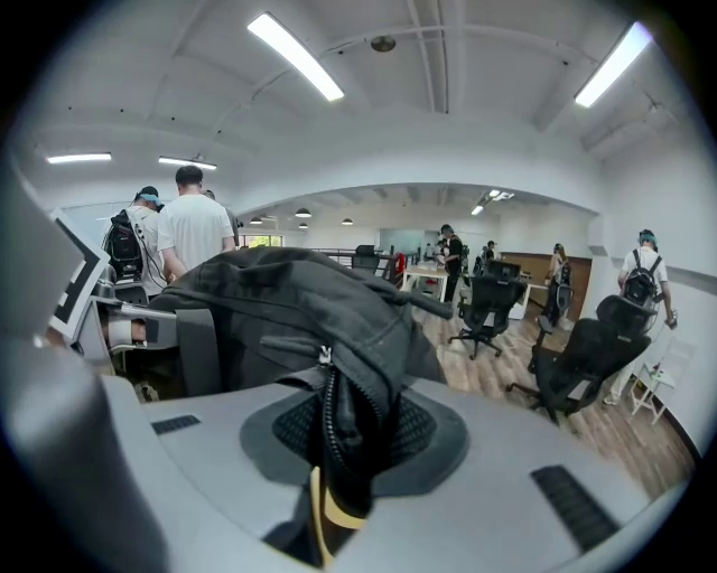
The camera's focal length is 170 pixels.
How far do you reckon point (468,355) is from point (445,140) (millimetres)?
I get 3225 millimetres.

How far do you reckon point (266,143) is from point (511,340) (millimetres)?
I get 6455 millimetres.

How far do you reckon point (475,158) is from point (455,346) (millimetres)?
I get 2845 millimetres.

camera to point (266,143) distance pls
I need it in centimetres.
About 308.5 centimetres.

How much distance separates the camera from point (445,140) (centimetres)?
About 203.7 centimetres from the camera.

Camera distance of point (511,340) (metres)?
2.025 metres, roughly.

